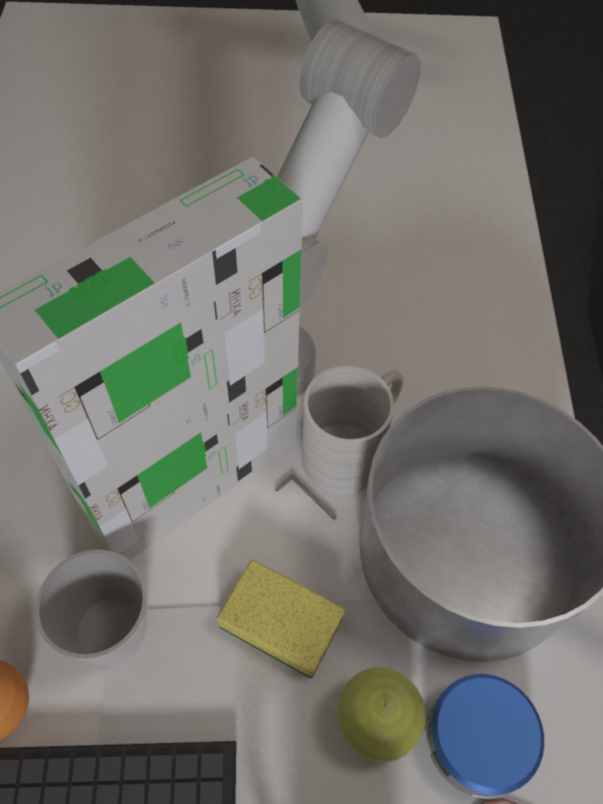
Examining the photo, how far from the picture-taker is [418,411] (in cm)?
64.4

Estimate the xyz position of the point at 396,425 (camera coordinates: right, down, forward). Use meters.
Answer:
(0.077, 0.019, 0.629)

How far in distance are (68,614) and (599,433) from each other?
1.410 metres

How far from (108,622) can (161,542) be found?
0.266 feet

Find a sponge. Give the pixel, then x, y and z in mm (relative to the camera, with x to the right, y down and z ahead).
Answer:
[281, 618], at (-16, 175, 631)

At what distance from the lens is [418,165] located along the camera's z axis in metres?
0.954

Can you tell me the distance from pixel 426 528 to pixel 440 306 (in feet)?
0.856

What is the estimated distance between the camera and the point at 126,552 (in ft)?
2.185

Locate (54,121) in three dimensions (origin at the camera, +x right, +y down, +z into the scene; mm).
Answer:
(-311, -354, 982)

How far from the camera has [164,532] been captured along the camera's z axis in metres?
0.691

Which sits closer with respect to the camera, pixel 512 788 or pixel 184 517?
pixel 512 788

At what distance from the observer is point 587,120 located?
2301 mm

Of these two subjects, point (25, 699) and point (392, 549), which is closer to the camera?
point (25, 699)

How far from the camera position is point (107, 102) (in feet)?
3.290

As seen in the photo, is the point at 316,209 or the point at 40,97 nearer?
the point at 316,209

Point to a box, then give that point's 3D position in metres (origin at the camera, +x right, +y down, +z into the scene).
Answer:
[165,354], at (-0.087, -0.030, 0.498)

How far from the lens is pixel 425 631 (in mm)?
615

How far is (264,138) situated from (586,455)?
57.3 cm

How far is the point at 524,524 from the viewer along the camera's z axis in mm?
704
